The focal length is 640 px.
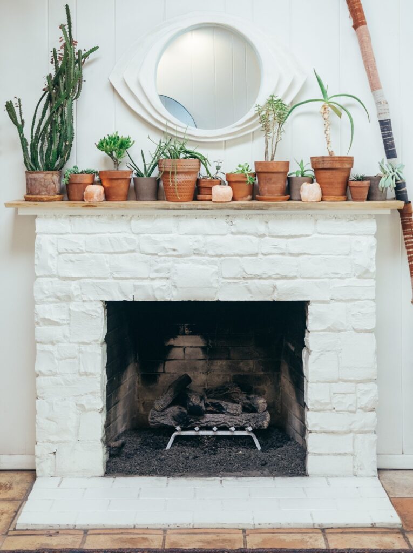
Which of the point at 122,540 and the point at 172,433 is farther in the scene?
the point at 172,433

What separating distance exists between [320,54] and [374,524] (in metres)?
1.89

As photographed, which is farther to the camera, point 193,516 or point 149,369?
point 149,369

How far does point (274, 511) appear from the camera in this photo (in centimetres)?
245

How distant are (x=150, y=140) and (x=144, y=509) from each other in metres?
1.50

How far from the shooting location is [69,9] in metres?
2.63

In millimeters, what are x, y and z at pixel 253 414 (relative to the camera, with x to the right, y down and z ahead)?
(215, 632, 2934)

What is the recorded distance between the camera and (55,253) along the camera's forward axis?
8.68 ft

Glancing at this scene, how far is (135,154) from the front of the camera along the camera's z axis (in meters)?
2.74

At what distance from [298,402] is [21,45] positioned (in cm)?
196

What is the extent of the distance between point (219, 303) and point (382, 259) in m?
0.77

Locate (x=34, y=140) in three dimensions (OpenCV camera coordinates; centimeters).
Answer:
(-71, -56, 264)

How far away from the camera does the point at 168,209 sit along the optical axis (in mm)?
2586

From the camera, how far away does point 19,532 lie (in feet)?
7.80

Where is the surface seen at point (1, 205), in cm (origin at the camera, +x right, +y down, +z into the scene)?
(-89, -31, 279)

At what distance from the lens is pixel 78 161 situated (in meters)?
2.75

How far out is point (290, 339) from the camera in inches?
118

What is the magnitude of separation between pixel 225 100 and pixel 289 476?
1.62 meters

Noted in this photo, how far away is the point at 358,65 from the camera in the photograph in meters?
2.69

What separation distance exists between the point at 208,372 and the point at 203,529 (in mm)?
874
